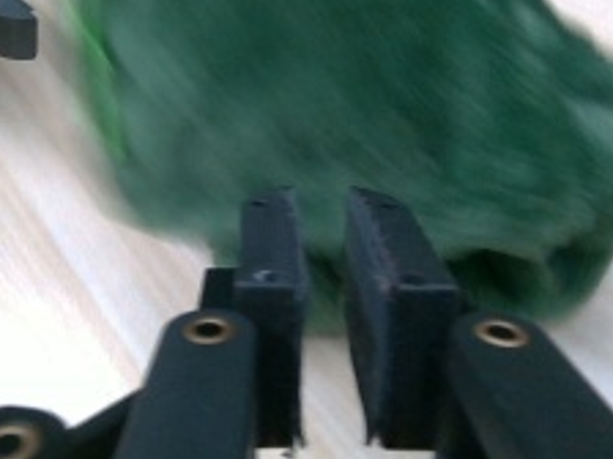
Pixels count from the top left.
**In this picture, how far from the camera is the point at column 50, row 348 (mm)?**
~184 millimeters.

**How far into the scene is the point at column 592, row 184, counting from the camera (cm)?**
~13.7 centimeters.

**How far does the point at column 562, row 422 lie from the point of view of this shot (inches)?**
~2.1 inches.

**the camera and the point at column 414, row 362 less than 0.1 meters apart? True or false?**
True.

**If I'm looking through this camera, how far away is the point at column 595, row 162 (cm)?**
~13.8 centimeters.

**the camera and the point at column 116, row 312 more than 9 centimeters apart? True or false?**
True.

